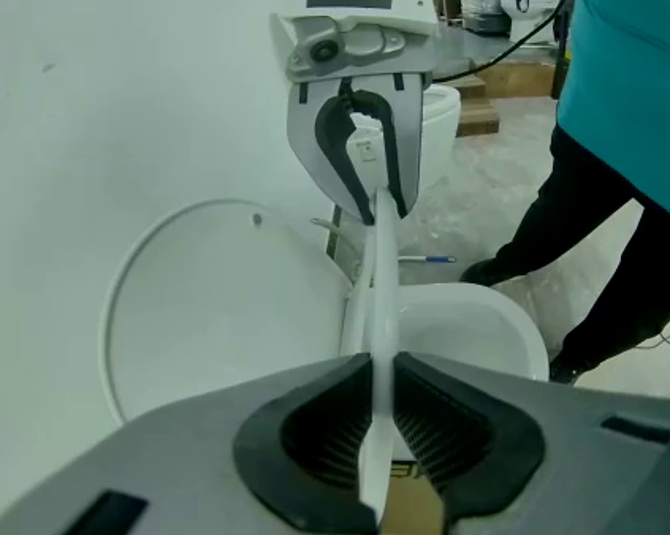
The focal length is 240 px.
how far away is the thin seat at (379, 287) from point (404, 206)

68 mm

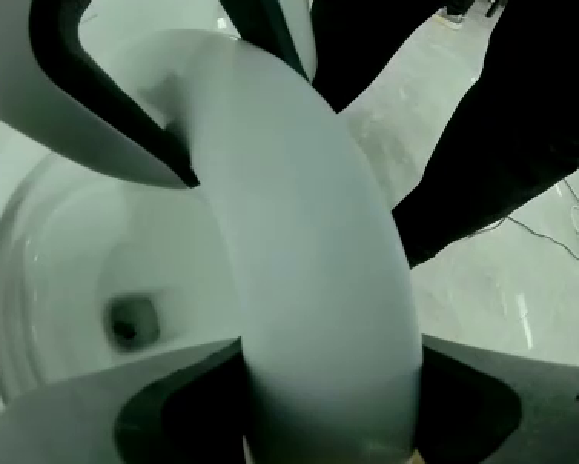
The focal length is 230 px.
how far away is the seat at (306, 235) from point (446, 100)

984 mm

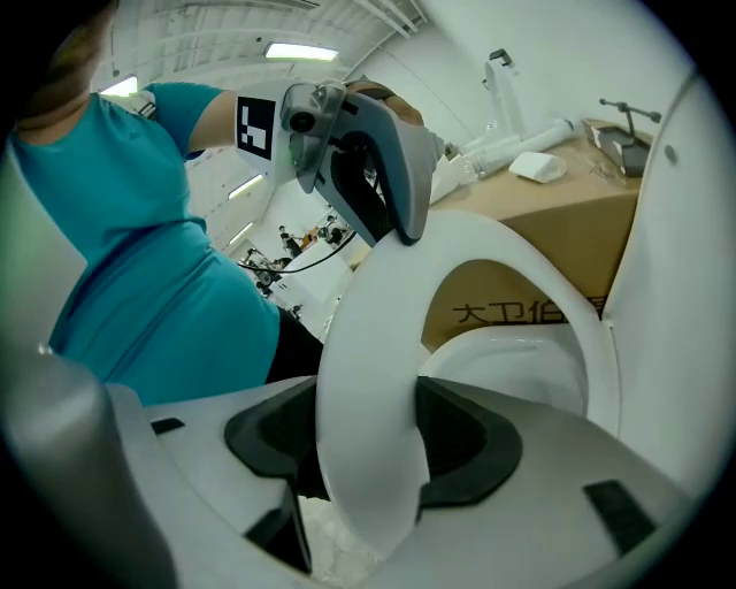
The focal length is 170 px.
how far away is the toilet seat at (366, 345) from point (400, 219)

79 mm

